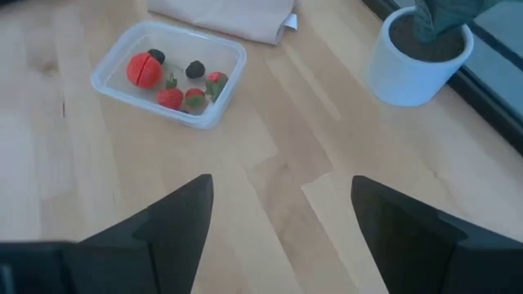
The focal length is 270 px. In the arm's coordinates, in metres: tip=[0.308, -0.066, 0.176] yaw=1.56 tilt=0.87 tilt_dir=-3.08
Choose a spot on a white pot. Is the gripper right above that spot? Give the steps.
White pot: pixel (415, 56)
Spot straight below the gripper: (288, 254)
Offset right in the image ~ 0.147 m
Offset up in the image ~ 0.194 m
Image right, in the arm's axes = (cos(yaw), sin(yaw)) = (cos(1.56), sin(1.56)) = (0.011, 1.000)
Image up, in the arm's axes = (-sin(yaw), cos(yaw)) = (-1.000, 0.011)
Move = offset right * image right + offset up * image up = 0.147 * (0.011, 1.000) + 0.194 * (-1.000, 0.011) = (-0.192, 0.149) m
New position = tip + move = (0.308, -0.066) + (-0.192, 0.149) = (0.116, 0.083) m
Distance to move = sqrt((-0.192)**2 + 0.149**2) = 0.243 m
Lined up (within 0.02 m)? 0.243 >= 0.02, so no
